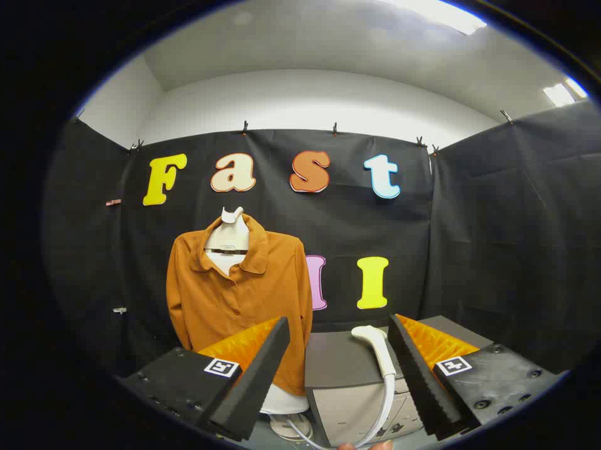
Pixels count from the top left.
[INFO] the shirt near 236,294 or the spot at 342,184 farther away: spot at 342,184
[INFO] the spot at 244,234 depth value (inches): 22
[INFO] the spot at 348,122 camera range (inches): 44
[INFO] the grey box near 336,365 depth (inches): 16
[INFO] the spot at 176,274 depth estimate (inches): 20
